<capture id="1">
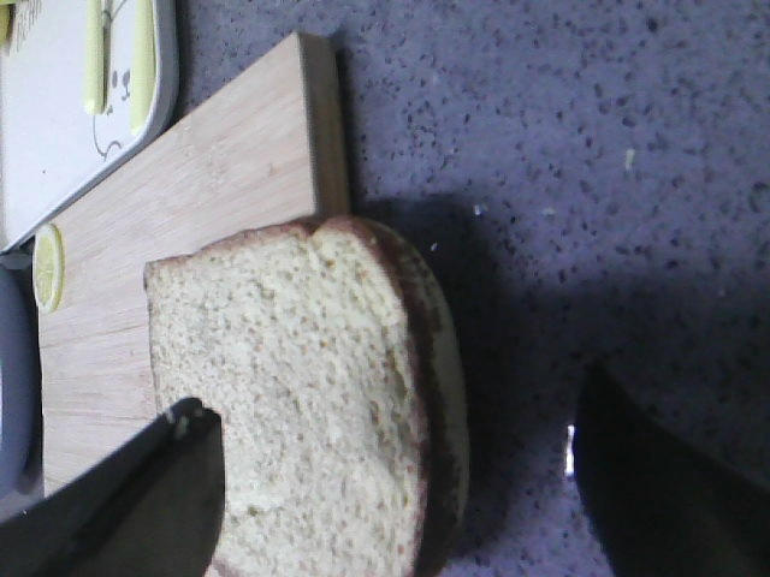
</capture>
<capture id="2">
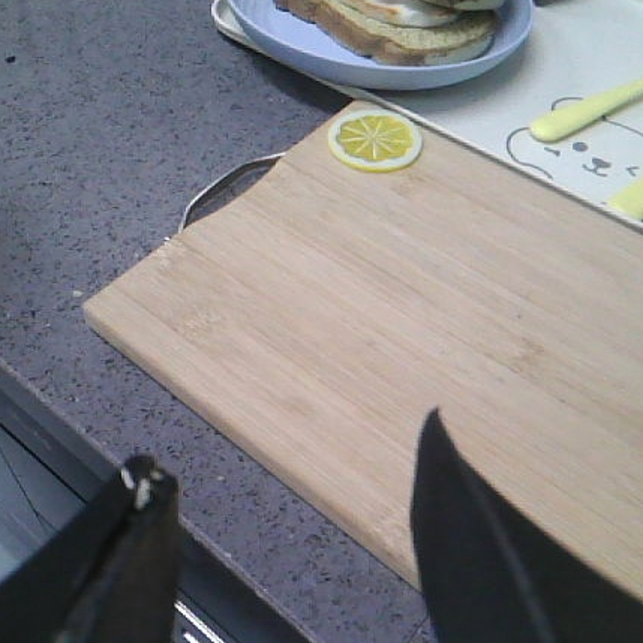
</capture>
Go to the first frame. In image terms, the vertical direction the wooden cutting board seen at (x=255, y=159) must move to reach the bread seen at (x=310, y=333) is down.
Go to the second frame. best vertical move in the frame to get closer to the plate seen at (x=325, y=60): up
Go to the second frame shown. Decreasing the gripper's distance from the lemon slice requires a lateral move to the right.
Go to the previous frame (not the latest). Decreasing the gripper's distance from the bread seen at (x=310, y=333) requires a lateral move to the left.
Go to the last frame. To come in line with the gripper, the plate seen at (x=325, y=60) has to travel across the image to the left.
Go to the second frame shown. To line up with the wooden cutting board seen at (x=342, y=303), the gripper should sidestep right.
